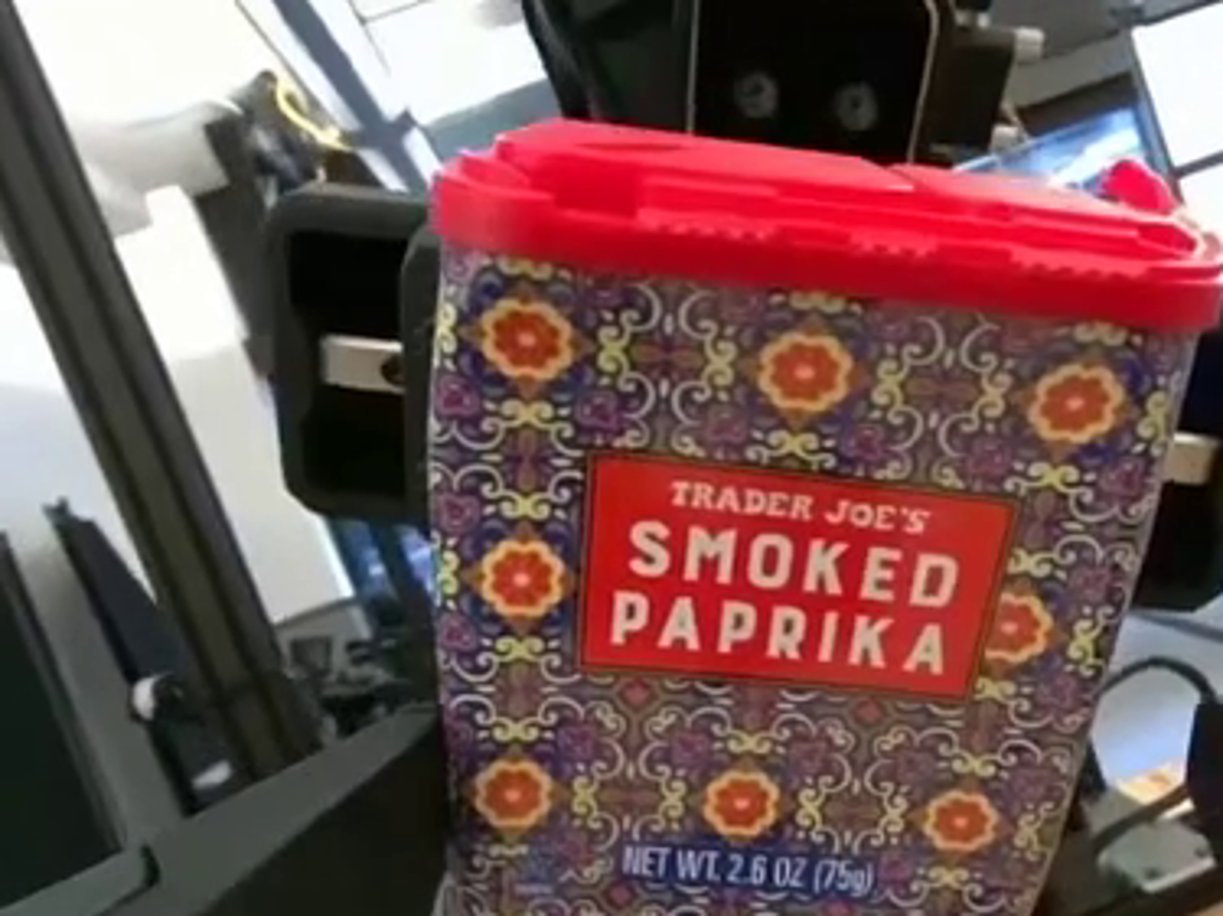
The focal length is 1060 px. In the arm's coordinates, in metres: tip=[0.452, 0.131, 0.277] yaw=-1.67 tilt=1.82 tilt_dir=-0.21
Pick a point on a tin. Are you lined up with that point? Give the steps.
Tin: pixel (807, 555)
Where the gripper would land if it went straight down: (907, 890)
Error right in the image ≈ 0.004 m
Error up in the image ≈ -0.020 m, ignoring height (the point only appears above the landing spot because of the viewpoint)
Image right, in the arm's axes = (cos(yaw), sin(yaw)) = (cos(-1.67), sin(-1.67)) = (-0.099, -0.995)
Image up, in the arm's axes = (-sin(yaw), cos(yaw)) = (0.995, -0.099)
Move = error right * image right + error up * image up = 0.004 * (-0.099, -0.995) + (-0.020) * (0.995, -0.099) = (-0.020, -0.002) m
New position = tip + move = (0.452, 0.131) + (-0.020, -0.002) = (0.432, 0.129) m
Length of the move = sqrt((-0.020)^2 + (-0.002)^2) = 0.02010 m
Lined up (within 0.02 m)? 0.02010 >= 0.02, so no
